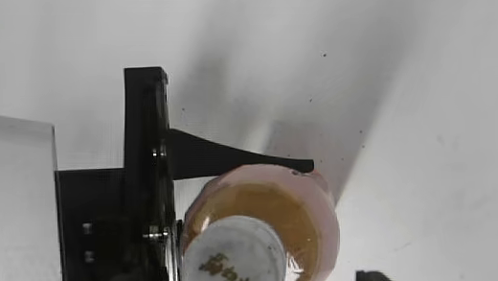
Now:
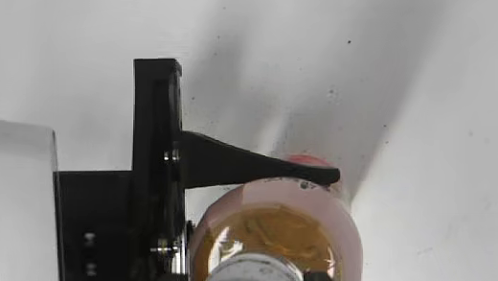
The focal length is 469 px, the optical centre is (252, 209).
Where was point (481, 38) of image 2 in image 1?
[446, 46]
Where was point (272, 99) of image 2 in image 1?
[256, 109]
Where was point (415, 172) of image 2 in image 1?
[392, 172]
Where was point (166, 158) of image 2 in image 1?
[154, 154]
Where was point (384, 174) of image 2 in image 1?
[363, 175]
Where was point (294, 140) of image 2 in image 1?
[278, 146]
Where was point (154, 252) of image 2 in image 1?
[146, 238]
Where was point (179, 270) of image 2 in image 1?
[170, 261]
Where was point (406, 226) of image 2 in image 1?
[386, 224]
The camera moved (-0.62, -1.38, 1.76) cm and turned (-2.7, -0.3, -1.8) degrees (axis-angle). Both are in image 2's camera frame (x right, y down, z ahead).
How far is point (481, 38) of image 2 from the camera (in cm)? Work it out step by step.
Same point in image 1: (446, 46)
Lens distortion: small
With the camera's turn undone = (446, 46) rotated by (2.7, 0.3, 1.8) degrees = (458, 27)
Disparity in x = 458 - 481 = -23 px
Pixels from centre = 458 - 252 = 206 px
Depth = (focal length · move right - pixels from centre · move ahead) / disparity = (469 · (-0.62) - 206 · 1.76) / (-23) = (-290.78 - 362.56) / (-23) = -653.34 / (-23) = 28.4 cm
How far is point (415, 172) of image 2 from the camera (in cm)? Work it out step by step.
Same point in image 1: (392, 172)
Lens distortion: small
With the camera's turn undone = (392, 172) rotated by (2.7, 0.3, 1.8) degrees = (397, 154)
Disparity in x = 397 - 415 = -18 px
Pixels from centre = 397 - 252 = 145 px
Depth = (focal length · move right - pixels from centre · move ahead) / disparity = (469 · (-0.62) - 145 · 1.76) / (-18) = (-290.78 - 255.2) / (-18) = -545.98 / (-18) = 30.3 cm
